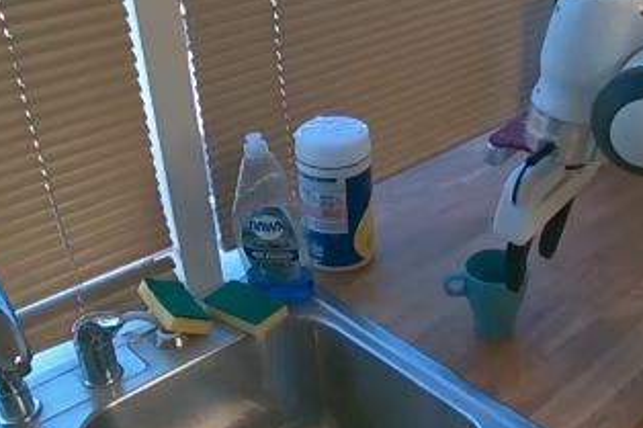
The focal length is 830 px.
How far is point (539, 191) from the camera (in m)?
0.83
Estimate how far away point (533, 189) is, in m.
0.82
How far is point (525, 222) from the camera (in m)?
0.84
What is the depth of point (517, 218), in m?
0.84
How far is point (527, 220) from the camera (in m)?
0.84
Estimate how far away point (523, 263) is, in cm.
91.6
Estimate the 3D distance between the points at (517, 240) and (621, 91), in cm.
20.5
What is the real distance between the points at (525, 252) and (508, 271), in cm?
4.0
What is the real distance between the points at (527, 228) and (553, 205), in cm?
6.1
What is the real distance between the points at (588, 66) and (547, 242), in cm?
27.8
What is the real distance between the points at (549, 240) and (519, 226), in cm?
17.3
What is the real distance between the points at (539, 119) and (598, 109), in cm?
11.5
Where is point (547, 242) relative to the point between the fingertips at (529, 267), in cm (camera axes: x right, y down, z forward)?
2.5, -2.9, 1.9
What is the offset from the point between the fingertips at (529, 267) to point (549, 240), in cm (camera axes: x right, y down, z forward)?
2.7, -3.1, 1.6
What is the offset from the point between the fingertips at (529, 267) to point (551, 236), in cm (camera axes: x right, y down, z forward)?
2.9, -3.6, 1.1
